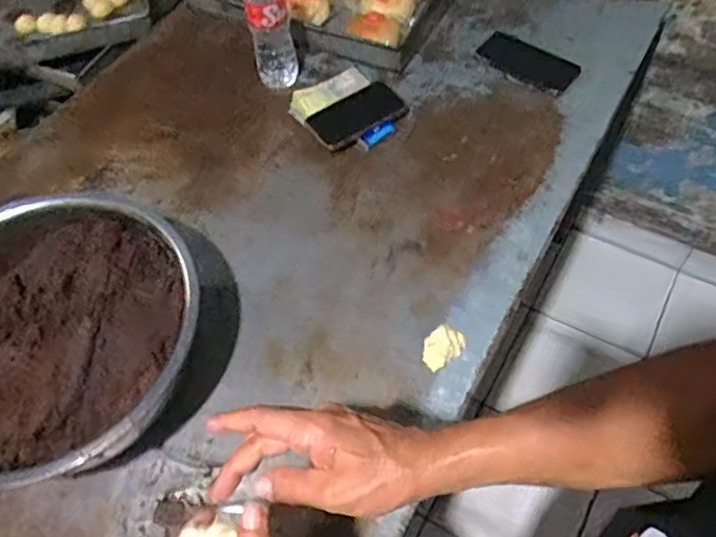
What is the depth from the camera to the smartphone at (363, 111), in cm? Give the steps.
Edges: (318, 137), (397, 95)
Physical size across the view: about 14.0 cm
Size in the image = sqrt((397 - 318)^2 + (137 - 95)^2) = 89 px
Focal length: about 610 px
Depth = focal length * physical size / size in the image = 610 * 14.0 / 89 = 96.0 cm
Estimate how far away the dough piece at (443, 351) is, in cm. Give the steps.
Edges: (423, 363), (460, 332)
Physical size across the view: about 5.8 cm
Size in the image = sqrt((460 - 423)^2 + (363 - 332)^2) = 48 px
Depth = focal length * physical size / size in the image = 610 * 5.8 / 48 = 73.7 cm
